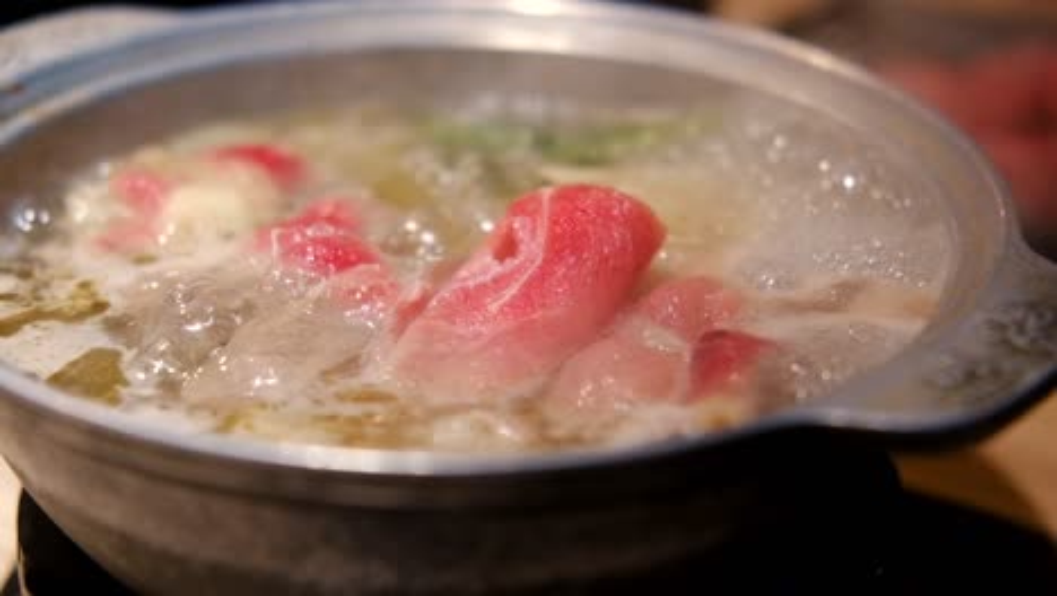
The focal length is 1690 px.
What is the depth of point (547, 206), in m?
0.41
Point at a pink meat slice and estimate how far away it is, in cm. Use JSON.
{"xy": [527, 294], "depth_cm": 39.1}
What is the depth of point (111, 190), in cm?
49.0
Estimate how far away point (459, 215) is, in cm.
47.6
